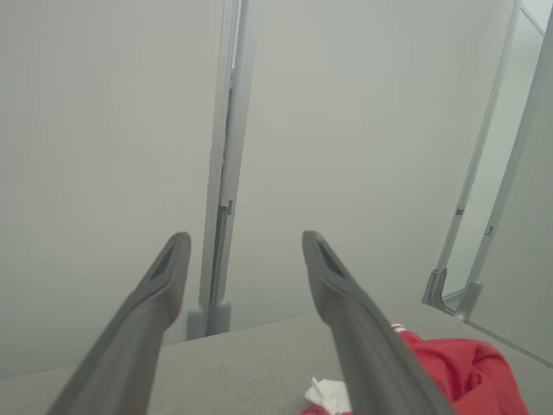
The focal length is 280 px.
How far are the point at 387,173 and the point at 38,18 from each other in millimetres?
887

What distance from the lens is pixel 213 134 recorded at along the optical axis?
0.568 metres

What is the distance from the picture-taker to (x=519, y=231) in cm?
103.6

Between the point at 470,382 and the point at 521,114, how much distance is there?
121.9 cm

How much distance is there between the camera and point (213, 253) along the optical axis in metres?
0.660

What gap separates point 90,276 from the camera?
0.505m

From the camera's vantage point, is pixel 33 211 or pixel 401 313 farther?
pixel 401 313

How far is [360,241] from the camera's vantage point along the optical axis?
3.048 feet

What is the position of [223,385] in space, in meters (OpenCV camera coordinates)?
(-0.058, 0.194, 0.309)

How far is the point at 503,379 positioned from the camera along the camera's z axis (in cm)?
25.9

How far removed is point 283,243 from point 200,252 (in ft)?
0.749

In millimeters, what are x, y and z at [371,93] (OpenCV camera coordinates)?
(250, -304, 771)

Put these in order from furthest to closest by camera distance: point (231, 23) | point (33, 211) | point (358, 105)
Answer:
point (358, 105) → point (231, 23) → point (33, 211)

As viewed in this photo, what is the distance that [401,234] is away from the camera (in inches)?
40.87

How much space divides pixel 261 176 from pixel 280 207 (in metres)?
0.103

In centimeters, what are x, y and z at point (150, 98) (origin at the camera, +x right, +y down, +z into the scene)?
(-22.6, -19.4, 48.4)

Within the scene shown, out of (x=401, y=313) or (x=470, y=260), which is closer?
(x=401, y=313)

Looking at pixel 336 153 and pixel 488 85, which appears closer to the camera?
pixel 336 153

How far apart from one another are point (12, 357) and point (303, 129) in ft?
2.448

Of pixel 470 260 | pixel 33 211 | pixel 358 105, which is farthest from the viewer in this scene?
pixel 470 260

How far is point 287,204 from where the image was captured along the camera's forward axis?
729 millimetres

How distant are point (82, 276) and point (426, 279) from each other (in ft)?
4.050

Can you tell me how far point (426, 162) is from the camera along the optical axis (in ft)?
3.264
